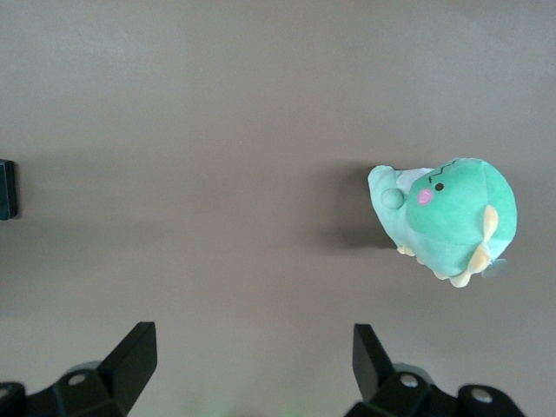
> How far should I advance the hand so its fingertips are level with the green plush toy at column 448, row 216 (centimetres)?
~16.3 centimetres.
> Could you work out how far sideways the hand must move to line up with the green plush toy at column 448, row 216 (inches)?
Right 6.9 inches.
